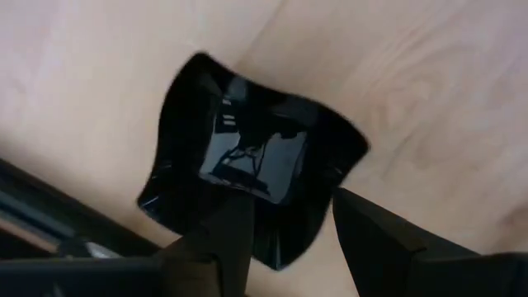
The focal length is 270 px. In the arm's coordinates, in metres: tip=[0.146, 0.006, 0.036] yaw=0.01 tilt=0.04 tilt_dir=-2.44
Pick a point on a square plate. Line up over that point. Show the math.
Square plate: pixel (251, 161)
Going straight down, the gripper lands at: (287, 169)
Error right in the image ~ -0.019 m
Error up in the image ~ 0.004 m
Image right, in the arm's axes = (cos(yaw), sin(yaw)) = (cos(0.01), sin(0.01)) = (1.000, 0.010)
Image up, in the arm's axes = (-sin(yaw), cos(yaw)) = (-0.010, 1.000)
Move = error right * image right + error up * image up = -0.019 * (1.000, 0.010) + 0.004 * (-0.010, 1.000) = (-0.019, 0.004) m
Target = tip + move = (0.146, 0.006) + (-0.019, 0.004) = (0.127, 0.010) m
Distance to move = sqrt((-0.019)**2 + 0.004**2) = 0.019 m
Lined up already (within 0.02 m)? 0.019 < 0.02, so yes
